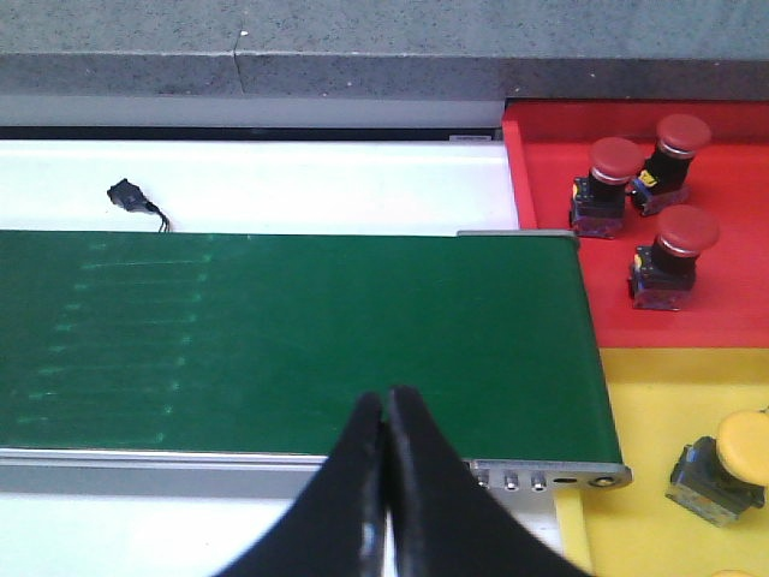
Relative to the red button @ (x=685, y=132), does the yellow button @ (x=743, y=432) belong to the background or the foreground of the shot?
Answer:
The foreground
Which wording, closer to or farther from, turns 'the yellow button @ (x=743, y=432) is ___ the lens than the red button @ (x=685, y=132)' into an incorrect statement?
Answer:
Farther from
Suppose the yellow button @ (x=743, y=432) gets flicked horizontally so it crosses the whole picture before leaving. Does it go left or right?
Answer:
Left
